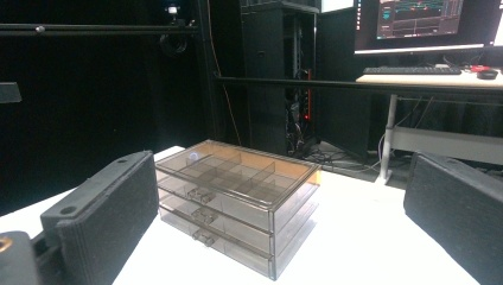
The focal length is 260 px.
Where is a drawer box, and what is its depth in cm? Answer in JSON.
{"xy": [235, 198], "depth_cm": 30.8}
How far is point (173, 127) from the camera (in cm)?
158.9
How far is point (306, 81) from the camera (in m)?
1.262
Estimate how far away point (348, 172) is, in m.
1.915
